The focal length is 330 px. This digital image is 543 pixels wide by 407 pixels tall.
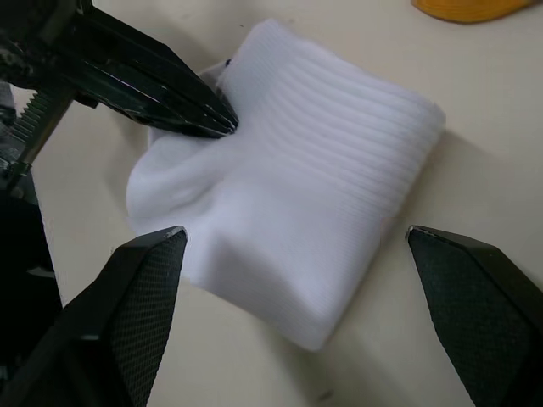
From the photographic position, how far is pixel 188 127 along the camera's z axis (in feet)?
0.437

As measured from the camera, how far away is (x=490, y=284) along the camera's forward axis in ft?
0.215

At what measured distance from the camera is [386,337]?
10.2 centimetres

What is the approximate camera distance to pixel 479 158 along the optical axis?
10.2cm

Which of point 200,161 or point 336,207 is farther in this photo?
point 200,161

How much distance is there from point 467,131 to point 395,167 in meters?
0.029

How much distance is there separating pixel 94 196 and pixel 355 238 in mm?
158

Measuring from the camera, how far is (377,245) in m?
0.105

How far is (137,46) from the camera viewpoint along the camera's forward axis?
0.424 feet

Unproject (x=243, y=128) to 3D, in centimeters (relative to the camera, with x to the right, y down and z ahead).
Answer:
(-1.2, -3.0, 13.6)

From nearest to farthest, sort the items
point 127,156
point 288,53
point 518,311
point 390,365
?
point 518,311
point 390,365
point 288,53
point 127,156

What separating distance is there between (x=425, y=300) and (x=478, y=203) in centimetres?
3.3

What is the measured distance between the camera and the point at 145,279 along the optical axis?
7.1 centimetres

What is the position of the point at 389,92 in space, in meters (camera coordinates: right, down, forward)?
(0.036, -0.033, 0.100)

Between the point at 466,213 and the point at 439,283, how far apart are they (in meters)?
0.027

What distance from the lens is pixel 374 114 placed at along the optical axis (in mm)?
100

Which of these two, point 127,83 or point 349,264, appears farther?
point 127,83

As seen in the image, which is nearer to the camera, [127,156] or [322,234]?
[322,234]

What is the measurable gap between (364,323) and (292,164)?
0.190 ft

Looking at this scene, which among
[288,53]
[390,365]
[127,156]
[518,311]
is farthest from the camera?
[127,156]

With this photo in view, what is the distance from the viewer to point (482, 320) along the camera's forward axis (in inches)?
2.67

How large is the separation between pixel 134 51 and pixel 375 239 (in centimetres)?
11.4

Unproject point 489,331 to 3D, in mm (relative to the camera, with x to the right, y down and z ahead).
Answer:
(44, 26, 66)
